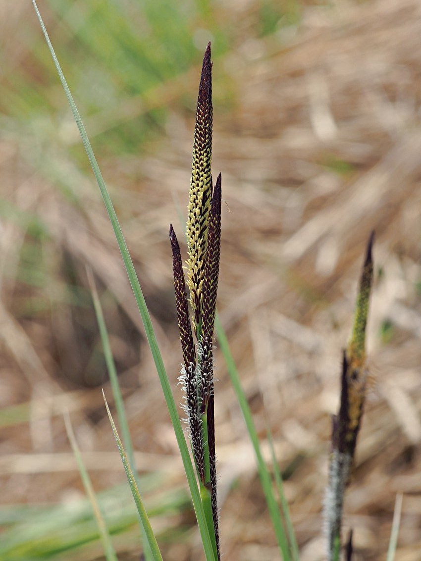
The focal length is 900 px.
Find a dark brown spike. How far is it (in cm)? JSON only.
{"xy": [211, 296], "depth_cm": 10.9}
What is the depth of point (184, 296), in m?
0.112
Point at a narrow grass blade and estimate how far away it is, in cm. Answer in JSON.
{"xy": [111, 368], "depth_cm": 16.4}
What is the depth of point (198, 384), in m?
0.113
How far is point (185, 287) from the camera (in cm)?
11.3
